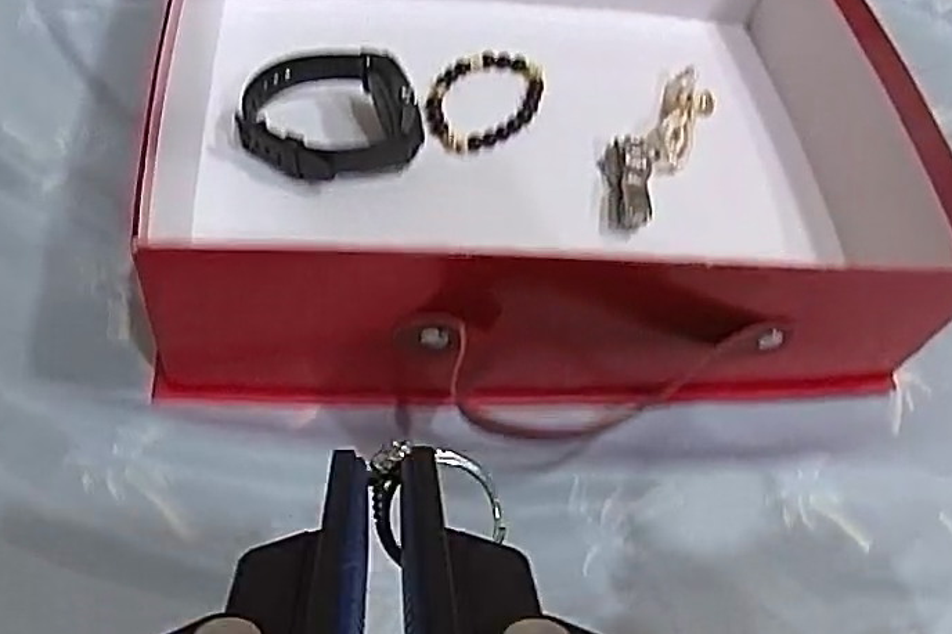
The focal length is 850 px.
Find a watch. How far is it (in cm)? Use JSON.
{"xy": [378, 75], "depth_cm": 36.7}
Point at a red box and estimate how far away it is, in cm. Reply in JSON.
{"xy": [815, 237], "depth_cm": 38.9}
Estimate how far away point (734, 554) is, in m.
0.29
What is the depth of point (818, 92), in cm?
40.7
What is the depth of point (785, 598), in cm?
27.7
